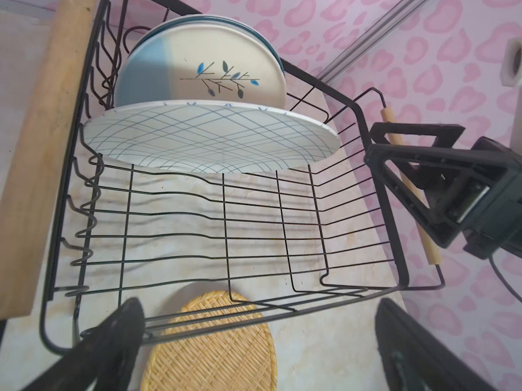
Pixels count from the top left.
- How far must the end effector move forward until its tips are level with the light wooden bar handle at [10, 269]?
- 0.010 m
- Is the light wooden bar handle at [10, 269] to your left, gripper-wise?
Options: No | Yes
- Yes
